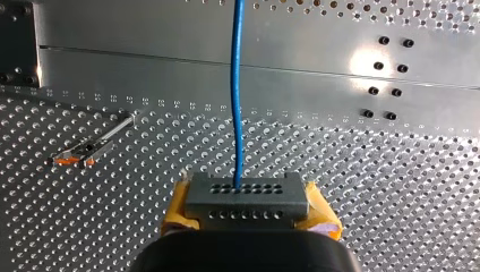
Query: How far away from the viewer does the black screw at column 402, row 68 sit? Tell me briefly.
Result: Close to 0.420 m.
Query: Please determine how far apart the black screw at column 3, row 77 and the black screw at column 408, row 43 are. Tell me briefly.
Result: 0.493 m
